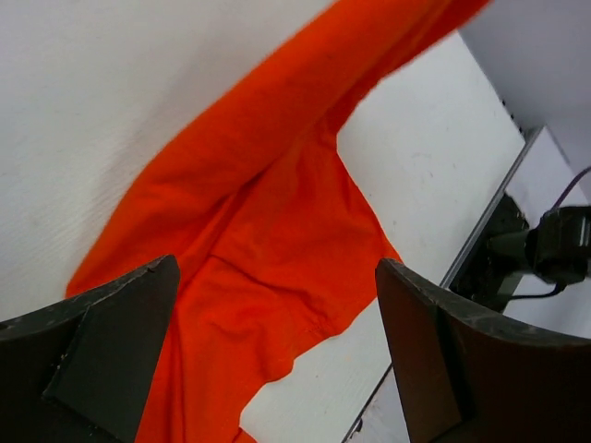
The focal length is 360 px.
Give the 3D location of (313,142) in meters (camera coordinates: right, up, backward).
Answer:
(0.027, 0.088, -0.389)

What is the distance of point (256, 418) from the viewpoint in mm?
336

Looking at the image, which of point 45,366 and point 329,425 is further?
point 329,425

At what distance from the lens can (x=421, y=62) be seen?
0.513 metres

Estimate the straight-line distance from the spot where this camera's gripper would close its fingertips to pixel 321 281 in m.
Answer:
0.240

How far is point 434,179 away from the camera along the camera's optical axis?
1.619 feet

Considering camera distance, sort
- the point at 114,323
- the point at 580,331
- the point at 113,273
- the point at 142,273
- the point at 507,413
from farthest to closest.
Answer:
the point at 580,331
the point at 113,273
the point at 142,273
the point at 114,323
the point at 507,413

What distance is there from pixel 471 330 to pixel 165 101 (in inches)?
13.04

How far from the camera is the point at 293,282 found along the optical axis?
0.364 metres

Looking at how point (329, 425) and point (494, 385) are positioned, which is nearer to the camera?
point (494, 385)

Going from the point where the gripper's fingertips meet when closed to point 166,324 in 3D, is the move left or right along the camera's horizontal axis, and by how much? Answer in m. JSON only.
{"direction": "left", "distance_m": 0.042}

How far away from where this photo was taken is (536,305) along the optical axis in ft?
1.862

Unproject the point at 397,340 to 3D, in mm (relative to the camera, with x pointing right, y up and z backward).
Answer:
(36, -39, -121)

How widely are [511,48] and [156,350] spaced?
2.301 feet

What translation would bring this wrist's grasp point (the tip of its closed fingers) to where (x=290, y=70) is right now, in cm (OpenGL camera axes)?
(0.7, 11.7, -8.5)

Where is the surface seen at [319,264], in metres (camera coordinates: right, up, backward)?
(0.033, -0.042, -0.383)

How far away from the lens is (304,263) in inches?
14.74

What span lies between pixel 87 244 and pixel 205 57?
0.211 meters

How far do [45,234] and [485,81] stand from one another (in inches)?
25.22

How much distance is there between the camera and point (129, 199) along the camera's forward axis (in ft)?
0.889

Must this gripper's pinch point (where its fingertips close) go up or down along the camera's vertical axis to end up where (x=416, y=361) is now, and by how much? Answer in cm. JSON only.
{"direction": "down", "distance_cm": 2.2}

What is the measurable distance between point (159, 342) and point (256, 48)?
1.141ft

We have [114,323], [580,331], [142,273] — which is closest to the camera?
[114,323]

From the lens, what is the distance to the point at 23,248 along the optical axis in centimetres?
27.0

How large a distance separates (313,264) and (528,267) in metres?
0.300

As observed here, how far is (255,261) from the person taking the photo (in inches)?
13.67
